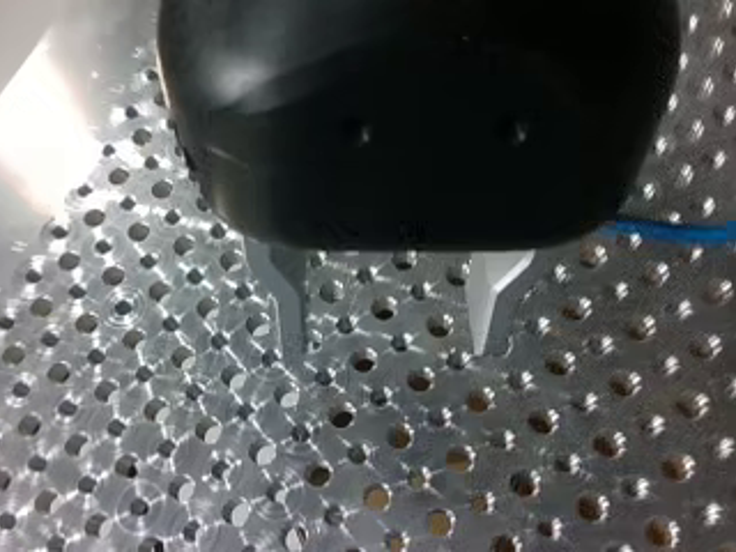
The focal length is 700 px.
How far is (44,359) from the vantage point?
0.245 metres

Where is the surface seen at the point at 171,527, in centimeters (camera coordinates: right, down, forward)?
(-6.2, 7.9, 21.6)

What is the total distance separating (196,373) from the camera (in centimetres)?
23.8

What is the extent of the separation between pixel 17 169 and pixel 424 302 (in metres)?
0.176

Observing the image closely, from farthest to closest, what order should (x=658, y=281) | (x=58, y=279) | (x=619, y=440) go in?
(x=58, y=279), (x=658, y=281), (x=619, y=440)

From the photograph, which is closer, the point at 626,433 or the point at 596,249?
the point at 626,433

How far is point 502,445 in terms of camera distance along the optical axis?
0.718ft

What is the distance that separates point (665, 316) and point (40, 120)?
25.5 centimetres

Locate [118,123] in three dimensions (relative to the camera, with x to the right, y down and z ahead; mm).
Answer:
(-103, -63, 287)

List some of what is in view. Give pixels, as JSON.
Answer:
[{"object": "cable", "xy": [718, 231]}]

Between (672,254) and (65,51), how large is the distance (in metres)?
0.262

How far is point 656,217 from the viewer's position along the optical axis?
0.246 meters

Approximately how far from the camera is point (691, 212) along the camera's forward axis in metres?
0.246

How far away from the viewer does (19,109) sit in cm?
29.6

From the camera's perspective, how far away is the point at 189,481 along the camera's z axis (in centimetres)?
22.1

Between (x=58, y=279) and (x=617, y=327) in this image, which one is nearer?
(x=617, y=327)

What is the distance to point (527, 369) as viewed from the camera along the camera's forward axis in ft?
0.748

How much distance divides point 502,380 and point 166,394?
11.3 centimetres
